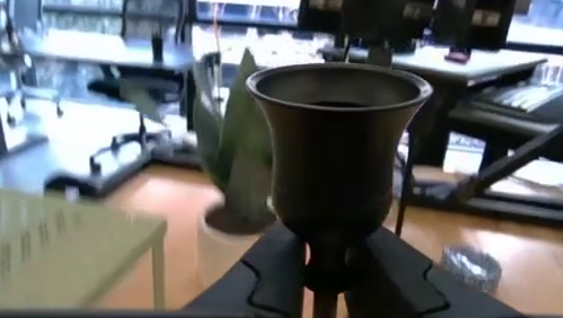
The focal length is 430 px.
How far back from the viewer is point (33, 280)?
0.24m

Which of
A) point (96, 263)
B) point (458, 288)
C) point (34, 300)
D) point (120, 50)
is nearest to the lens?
point (458, 288)

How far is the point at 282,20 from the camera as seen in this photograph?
3.32 m

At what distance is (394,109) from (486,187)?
2.067 feet

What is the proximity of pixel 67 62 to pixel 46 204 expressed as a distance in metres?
2.03

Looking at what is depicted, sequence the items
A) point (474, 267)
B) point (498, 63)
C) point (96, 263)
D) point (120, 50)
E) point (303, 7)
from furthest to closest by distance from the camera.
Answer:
point (120, 50)
point (498, 63)
point (474, 267)
point (303, 7)
point (96, 263)

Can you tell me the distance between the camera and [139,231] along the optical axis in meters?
0.30

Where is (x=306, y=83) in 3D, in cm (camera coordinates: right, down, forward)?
(0.6, -1.7, 9.8)

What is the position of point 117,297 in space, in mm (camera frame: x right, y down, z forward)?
(-167, 141, 433)

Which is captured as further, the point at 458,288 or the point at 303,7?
the point at 303,7

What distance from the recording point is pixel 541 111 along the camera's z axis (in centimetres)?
95.2

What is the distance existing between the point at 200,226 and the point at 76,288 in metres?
0.20

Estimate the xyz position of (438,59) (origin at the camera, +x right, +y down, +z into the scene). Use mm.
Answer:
(418, -263, 1122)

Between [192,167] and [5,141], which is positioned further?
[5,141]

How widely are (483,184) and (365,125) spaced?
0.63 metres

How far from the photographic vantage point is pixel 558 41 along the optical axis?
306.1 centimetres

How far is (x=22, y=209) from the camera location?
314mm

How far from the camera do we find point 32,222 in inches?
11.72

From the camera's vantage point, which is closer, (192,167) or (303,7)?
(303,7)

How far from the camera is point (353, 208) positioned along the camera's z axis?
0.08 m

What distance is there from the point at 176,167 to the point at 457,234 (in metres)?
0.47

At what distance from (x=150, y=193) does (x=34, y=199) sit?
12.64 inches

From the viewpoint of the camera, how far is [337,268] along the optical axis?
3.46 inches
